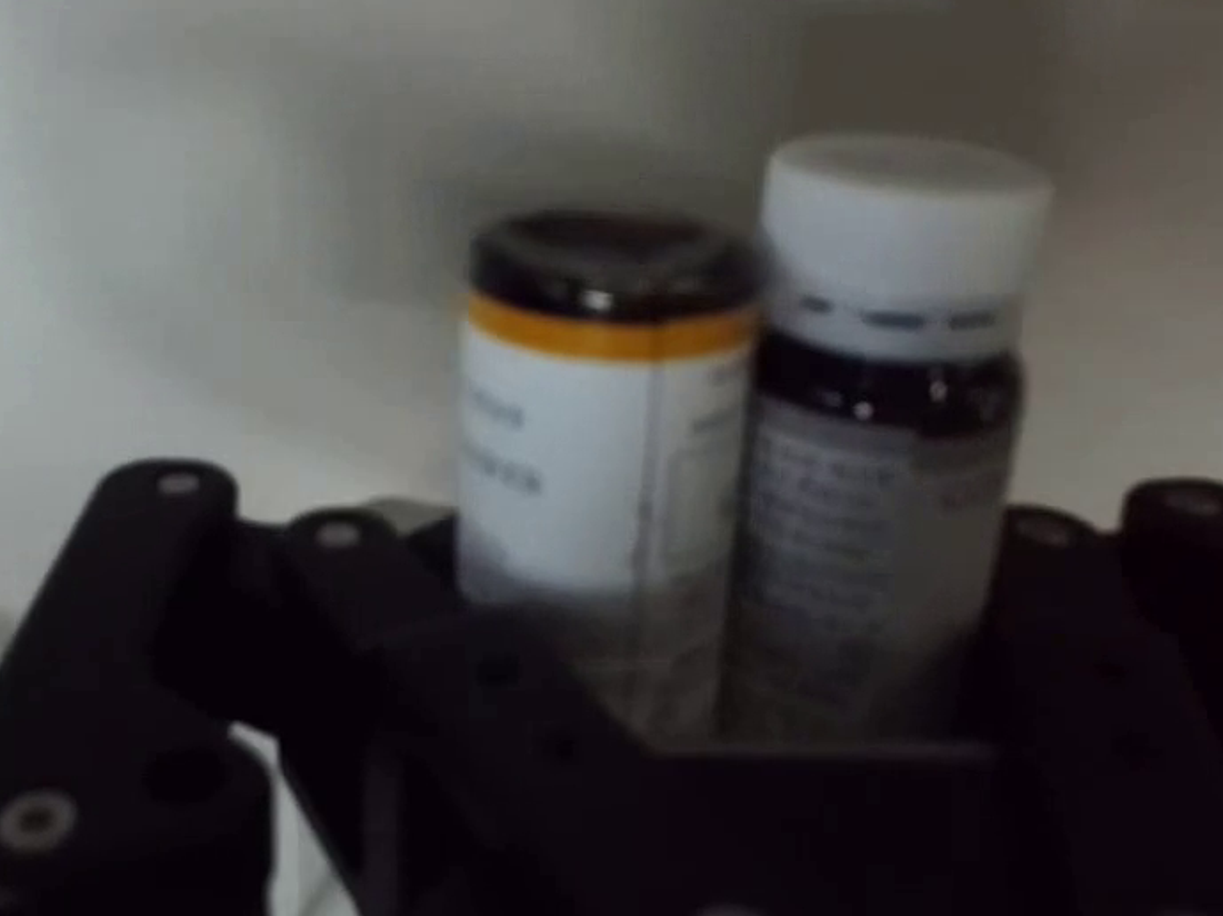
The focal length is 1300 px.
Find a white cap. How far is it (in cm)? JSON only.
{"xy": [897, 215], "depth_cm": 11.0}
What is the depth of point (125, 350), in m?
0.220
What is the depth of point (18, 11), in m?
0.197
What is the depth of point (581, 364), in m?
0.109
